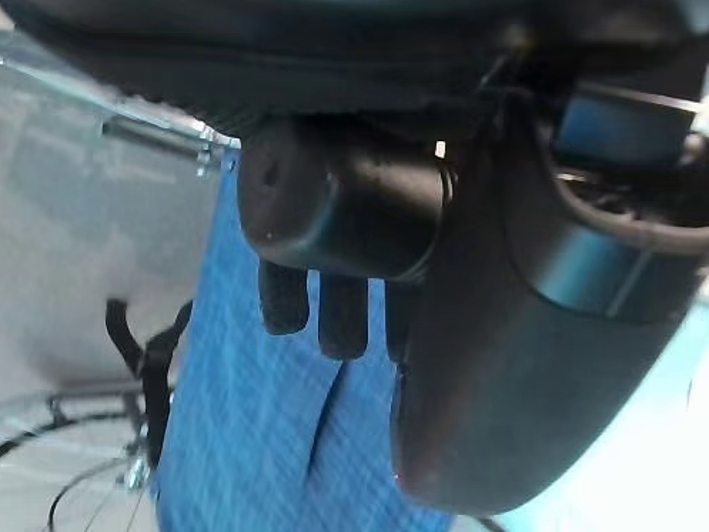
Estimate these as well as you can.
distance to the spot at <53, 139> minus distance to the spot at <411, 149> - 62 cm
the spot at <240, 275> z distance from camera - 41 cm
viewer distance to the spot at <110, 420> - 78 cm
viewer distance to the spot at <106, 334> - 80 cm
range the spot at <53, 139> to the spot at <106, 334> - 33 cm
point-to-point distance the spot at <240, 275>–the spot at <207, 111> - 36 cm
